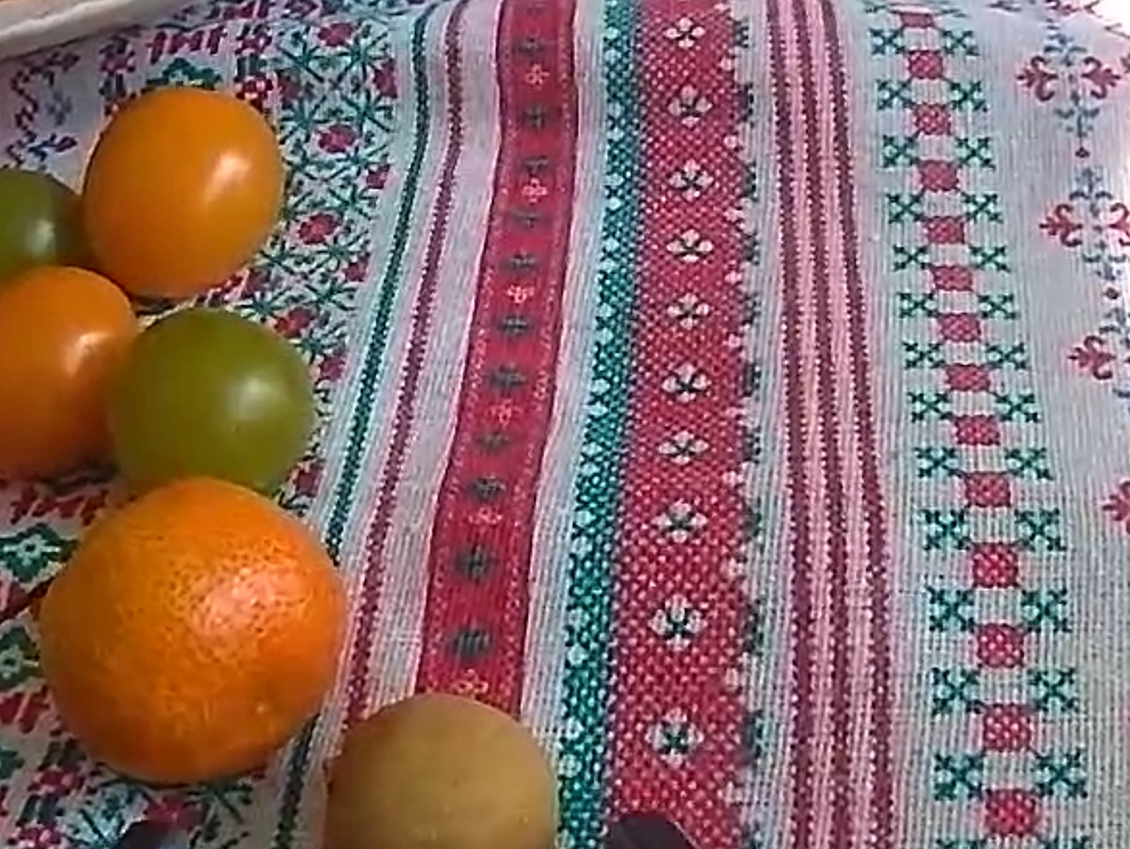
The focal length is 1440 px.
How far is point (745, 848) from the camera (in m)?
0.163
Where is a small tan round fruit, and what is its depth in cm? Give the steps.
Location: (440, 790)
Endpoints: (326, 813), (558, 813)
Apparent span = 558 - 326 = 232 px
Actual span ≈ 2.6 cm
Distance from the camera = focal length · actual span / apparent span = 1440 · 2.6 / 232 = 16.1 cm
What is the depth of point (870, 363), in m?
0.198
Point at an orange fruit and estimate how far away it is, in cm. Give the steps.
Location: (193, 624)
Endpoints: (81, 742), (299, 524)
Apparent span = √((299 - 81)² + (742 - 524)²) = 308 px
Actual span ≈ 3.7 cm
Distance from the camera = focal length · actual span / apparent span = 1440 · 3.7 / 308 = 17.3 cm
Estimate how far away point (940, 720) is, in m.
0.164
